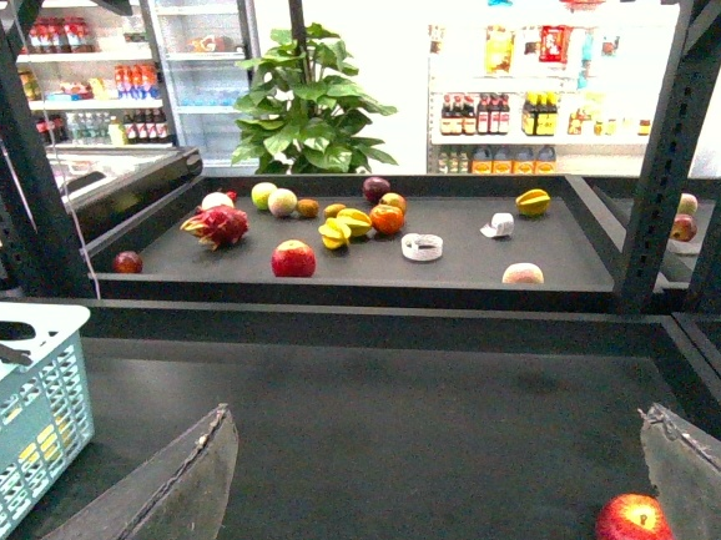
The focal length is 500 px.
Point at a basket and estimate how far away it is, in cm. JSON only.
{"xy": [39, 402], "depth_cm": 55.4}
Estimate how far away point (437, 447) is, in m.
0.66
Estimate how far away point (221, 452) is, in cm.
9.1
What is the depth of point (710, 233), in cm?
79.8
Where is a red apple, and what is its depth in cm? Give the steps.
Pixel: (293, 256)
Opposite edges: (272, 258), (314, 258)
Size in pixels = 314 - 272 = 42 px
Real size ≈ 8.8 cm
Depth = focal length * real size / size in pixels = 500 * 8.8 / 42 = 104.8 cm
